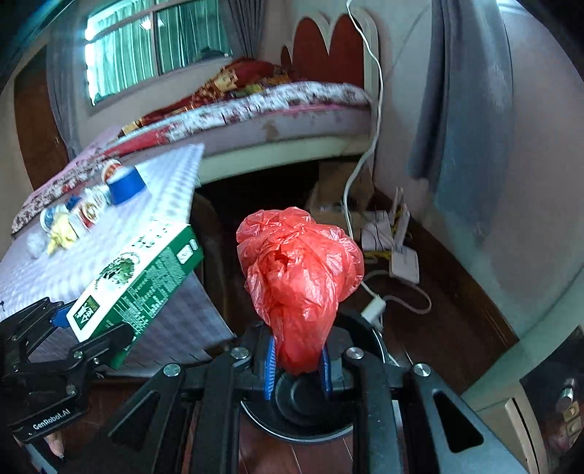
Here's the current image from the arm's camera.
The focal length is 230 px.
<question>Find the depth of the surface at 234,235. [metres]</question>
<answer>0.931</answer>
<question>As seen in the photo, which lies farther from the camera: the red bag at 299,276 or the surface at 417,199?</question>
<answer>surface at 417,199</answer>
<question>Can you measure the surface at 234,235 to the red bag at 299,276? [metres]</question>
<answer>0.881</answer>
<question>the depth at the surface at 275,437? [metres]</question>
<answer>0.218</answer>
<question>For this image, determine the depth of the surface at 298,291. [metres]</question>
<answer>0.088</answer>
